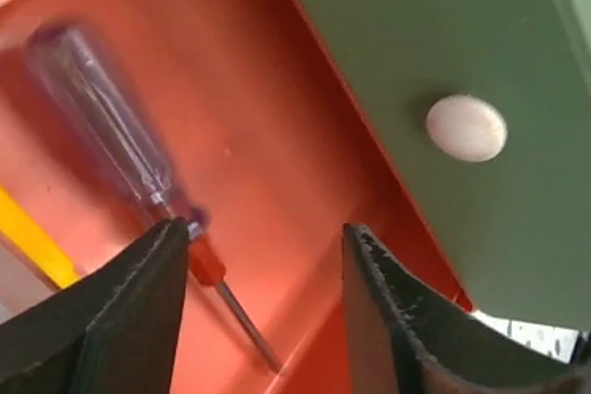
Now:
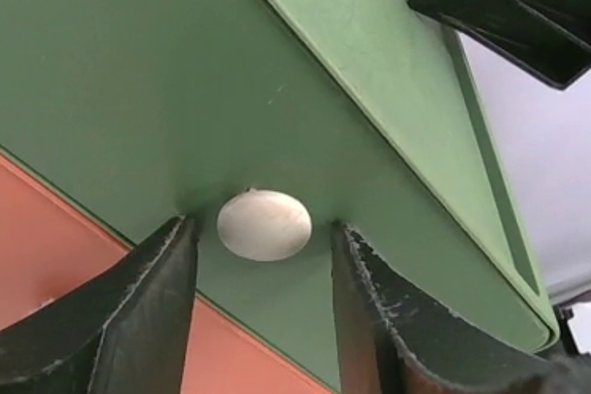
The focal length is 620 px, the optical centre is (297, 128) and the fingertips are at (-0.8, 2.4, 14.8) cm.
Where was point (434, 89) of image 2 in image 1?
out of view
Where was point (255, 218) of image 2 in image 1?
[460, 119]
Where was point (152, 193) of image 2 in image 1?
[388, 68]
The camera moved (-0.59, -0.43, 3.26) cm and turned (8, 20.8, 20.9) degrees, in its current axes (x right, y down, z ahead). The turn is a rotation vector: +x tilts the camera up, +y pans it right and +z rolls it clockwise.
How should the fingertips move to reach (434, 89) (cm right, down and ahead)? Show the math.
Match in image 1: out of view, so can't triangulate
Depth by eye ~ 21.5 cm
Right of the camera = (x - centre x) * depth / focal length = (434 - 297) * 21.5 / 620 = 4.8 cm
Down from the camera = (y - centre y) * depth / focal length = (89 - 128) * 21.5 / 620 = -1.4 cm
From the fingertips = (right, down, depth) - fingertips = (4.8, -1.4, 21.5) - (-0.8, 2.4, 14.8) = (5.6, -3.8, 6.7) cm
Between the fingers? no
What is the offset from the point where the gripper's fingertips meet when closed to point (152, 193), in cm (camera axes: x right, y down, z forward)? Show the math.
Match in image 1: (388, 68)
Lens distortion: small
Corrected for the turn = (388, 68) rotated by (-8, -20.8, -20.9) degrees = (153, 166)
Parallax in y = 166 - 193 = -27 px
Pixels from centre = 166 - 128 = 38 px
Depth = (focal length * move down - pixels from centre * move ahead) / parallax = (620 * (-0.43) - 38 * 3.26) / (-27) = (-266.6 - 123.88) / (-27) = -390.48 / (-27) = 14.5 cm
Right of the camera = (x - centre x) * depth / focal length = (152 - 297) * 14.5 / 620 = -3.4 cm
Down from the camera = (y - centre y) * depth / focal length = (193 - 128) * 14.5 / 620 = 1.5 cm
From the fingertips = (right, down, depth) - fingertips = (-3.4, 1.5, 14.5) - (-0.8, 2.4, 14.8) = (-2.6, -0.9, -0.3) cm
Between the fingers? maybe
